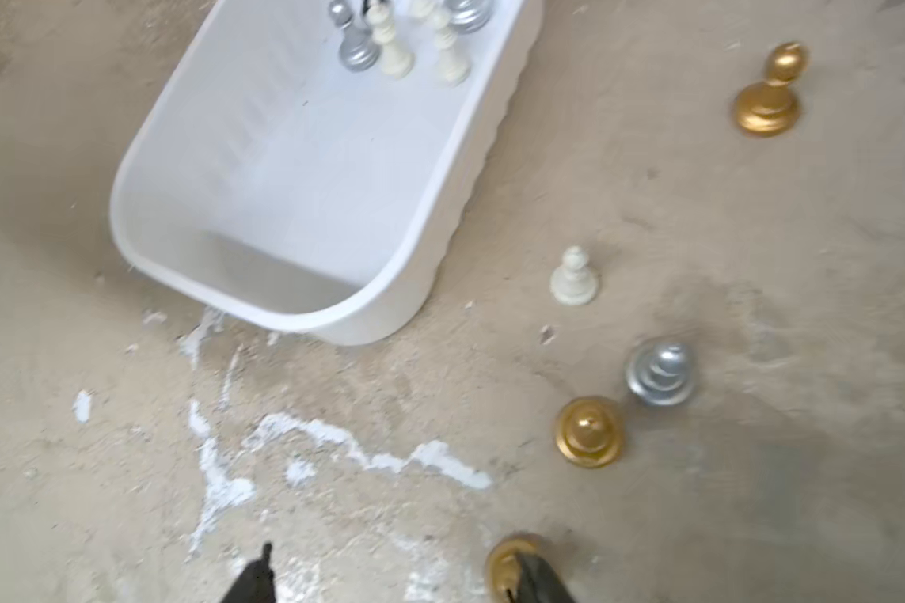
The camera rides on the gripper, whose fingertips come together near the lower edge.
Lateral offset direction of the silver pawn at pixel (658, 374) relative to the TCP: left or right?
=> Right.
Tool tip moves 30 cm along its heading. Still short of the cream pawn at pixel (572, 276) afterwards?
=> No.
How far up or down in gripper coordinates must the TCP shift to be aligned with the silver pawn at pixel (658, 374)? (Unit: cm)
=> 3.3 cm down.
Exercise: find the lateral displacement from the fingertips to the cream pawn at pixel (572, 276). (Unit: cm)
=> 7.4 cm to the right.
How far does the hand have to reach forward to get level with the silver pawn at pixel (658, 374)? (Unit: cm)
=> 10.8 cm.
